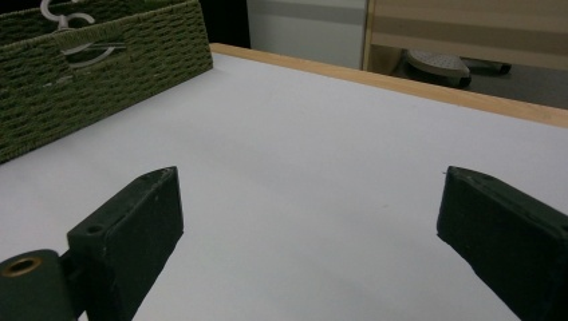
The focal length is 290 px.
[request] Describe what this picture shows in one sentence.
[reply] Two dark gripper fingers are open above a white tabletop with a wooden edge, with a green woven basket holding white curved items at the upper left.
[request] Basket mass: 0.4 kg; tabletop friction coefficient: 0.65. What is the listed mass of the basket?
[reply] 0.4 kg
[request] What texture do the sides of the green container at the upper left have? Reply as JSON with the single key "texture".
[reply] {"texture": "woven"}
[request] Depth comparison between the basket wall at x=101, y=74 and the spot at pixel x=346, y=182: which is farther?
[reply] basket wall at x=101, y=74
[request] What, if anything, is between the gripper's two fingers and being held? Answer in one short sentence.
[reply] The gripper isn't holding anything.
